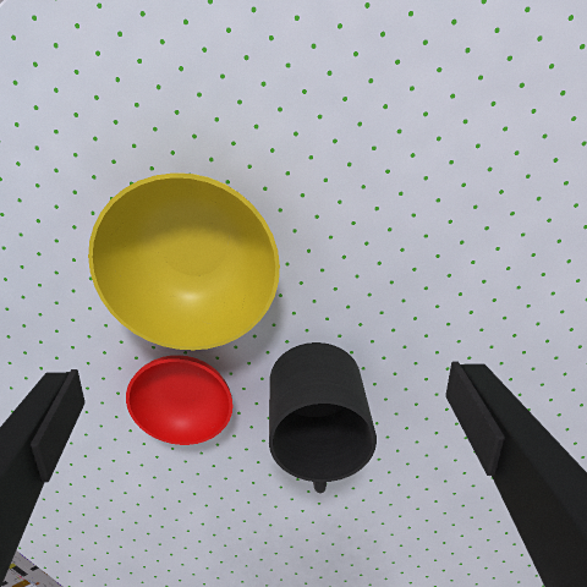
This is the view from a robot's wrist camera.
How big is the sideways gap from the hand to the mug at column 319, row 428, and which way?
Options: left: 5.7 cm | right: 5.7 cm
right: 5.7 cm
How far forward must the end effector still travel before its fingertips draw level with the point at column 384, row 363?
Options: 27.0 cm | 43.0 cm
27.0 cm
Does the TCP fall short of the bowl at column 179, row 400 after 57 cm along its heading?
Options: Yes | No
No
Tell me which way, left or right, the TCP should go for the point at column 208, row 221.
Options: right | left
left
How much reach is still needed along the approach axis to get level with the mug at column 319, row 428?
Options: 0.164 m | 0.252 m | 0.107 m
0.252 m
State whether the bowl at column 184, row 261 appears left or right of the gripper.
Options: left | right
left
